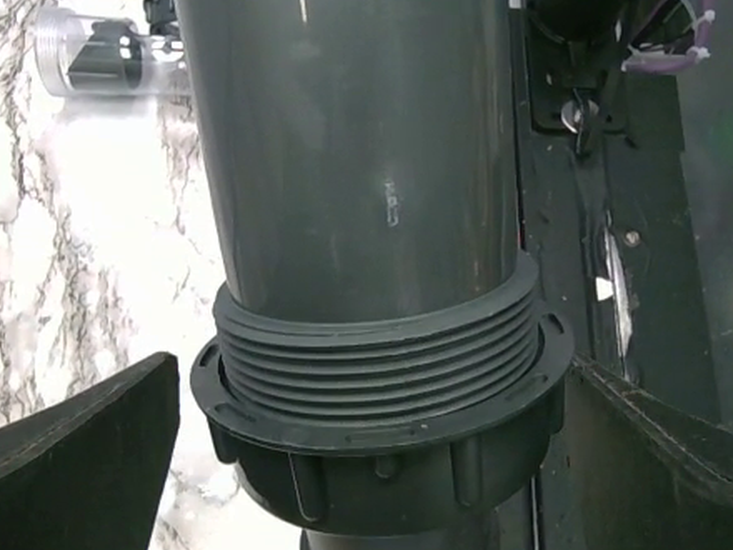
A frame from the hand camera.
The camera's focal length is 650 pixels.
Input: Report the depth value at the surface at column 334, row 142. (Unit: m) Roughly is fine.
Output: around 0.09 m
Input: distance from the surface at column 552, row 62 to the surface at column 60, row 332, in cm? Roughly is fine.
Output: around 39 cm
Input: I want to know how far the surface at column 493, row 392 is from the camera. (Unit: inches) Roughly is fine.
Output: around 4 in
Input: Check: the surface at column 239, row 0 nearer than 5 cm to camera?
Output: no
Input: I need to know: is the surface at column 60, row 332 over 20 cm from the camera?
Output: yes
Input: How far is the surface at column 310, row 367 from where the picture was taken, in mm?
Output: around 93 mm
